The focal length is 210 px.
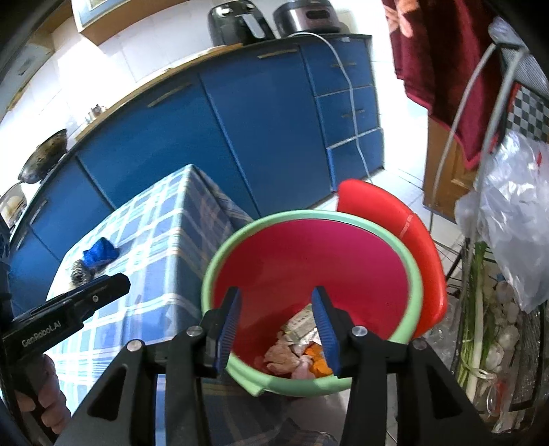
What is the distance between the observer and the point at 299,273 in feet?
1.201

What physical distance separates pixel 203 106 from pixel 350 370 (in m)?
0.714

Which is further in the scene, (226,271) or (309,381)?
(226,271)

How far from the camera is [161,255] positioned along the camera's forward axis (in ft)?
0.763

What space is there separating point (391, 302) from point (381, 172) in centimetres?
106.7

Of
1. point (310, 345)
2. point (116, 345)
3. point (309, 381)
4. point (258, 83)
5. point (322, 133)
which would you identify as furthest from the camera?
point (322, 133)

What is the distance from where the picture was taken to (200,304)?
0.223 meters

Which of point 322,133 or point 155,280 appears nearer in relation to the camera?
point 155,280

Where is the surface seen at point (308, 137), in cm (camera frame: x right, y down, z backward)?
(13.8, -41.0, -78.3)

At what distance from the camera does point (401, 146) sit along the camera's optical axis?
2.886 feet

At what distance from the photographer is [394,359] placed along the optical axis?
61mm

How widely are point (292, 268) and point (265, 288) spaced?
0.058 metres

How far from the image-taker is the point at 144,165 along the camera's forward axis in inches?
21.92

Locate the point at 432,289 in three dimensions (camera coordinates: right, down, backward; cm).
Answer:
(17.7, 5.8, -18.3)

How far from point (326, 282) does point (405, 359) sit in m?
0.314

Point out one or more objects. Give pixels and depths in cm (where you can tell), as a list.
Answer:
- red lid (395,220): 26.4 cm
- plastic bag (515,206)

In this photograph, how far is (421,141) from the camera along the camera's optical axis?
0.746 metres

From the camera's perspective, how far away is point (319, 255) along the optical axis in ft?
1.118
